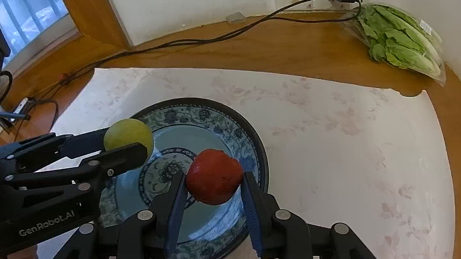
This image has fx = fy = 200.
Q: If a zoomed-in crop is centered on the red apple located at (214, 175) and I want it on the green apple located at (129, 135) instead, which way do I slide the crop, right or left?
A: Left.
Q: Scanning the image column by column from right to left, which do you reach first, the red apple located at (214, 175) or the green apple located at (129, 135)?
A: The red apple.
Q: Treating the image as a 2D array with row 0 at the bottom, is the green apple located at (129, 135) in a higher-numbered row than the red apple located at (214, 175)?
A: Yes.
